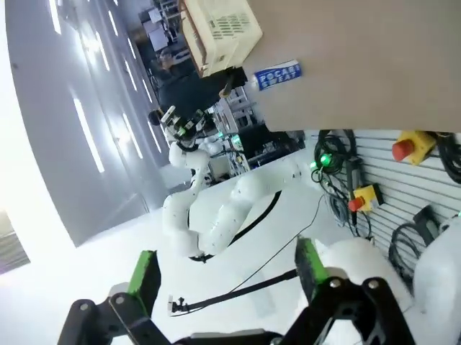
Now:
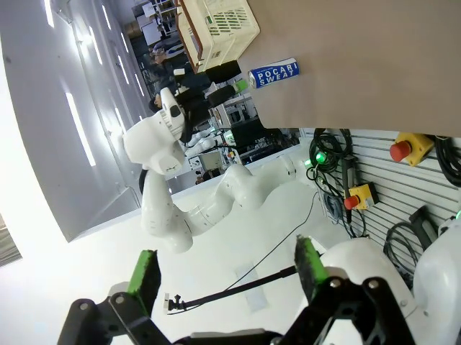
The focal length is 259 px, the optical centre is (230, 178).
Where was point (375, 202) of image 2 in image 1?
[380, 203]
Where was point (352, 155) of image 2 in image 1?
[356, 156]
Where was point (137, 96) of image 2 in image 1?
[145, 102]
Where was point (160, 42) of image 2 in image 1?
[167, 47]
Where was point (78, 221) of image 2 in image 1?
[86, 225]
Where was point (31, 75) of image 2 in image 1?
[38, 81]
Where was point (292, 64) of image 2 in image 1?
[294, 66]
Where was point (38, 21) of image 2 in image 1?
[45, 28]
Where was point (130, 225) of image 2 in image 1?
[137, 229]
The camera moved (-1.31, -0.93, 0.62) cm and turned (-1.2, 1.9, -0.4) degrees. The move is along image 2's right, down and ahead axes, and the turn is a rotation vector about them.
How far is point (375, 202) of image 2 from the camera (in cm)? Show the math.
Same point in image 1: (380, 203)
Lens distortion: too large to triangulate
Estimated depth ≈ 72.6 cm
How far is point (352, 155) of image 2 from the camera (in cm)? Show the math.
Same point in image 1: (356, 156)
Lens distortion: too large to triangulate
Estimated depth ≈ 80.2 cm
